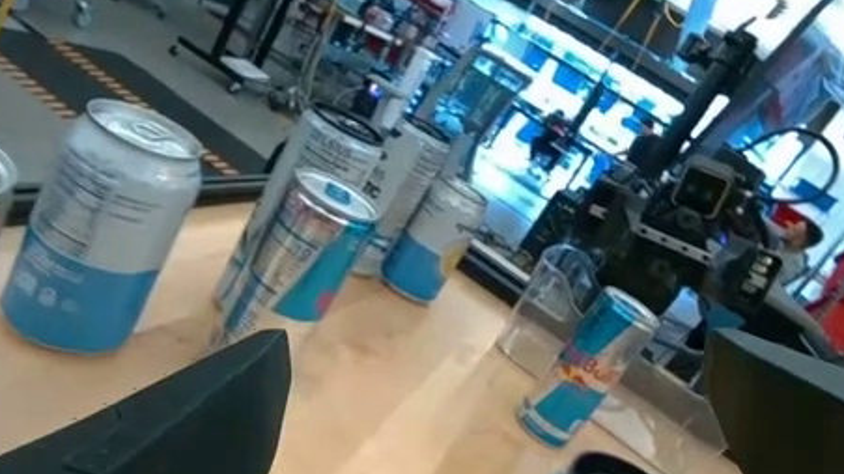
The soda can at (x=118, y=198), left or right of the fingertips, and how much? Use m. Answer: left: 0.161
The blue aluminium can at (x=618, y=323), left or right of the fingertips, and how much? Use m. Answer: right: 0.132
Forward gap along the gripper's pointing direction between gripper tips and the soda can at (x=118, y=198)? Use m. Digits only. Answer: 0.175
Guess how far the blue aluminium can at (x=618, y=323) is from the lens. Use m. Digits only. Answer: 0.483
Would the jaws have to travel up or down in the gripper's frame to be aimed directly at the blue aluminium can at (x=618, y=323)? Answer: down
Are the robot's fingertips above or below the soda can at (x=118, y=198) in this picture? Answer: below
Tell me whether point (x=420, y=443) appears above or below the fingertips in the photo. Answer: below
